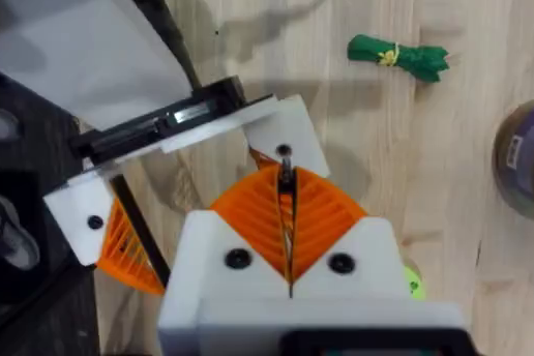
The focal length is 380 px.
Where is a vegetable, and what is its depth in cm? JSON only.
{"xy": [397, 57], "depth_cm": 37.7}
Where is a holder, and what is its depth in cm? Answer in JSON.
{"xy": [529, 161], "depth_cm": 34.3}
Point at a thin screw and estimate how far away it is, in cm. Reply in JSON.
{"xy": [286, 172], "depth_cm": 18.9}
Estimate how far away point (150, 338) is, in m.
0.46
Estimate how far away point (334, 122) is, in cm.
40.6
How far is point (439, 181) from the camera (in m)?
0.42
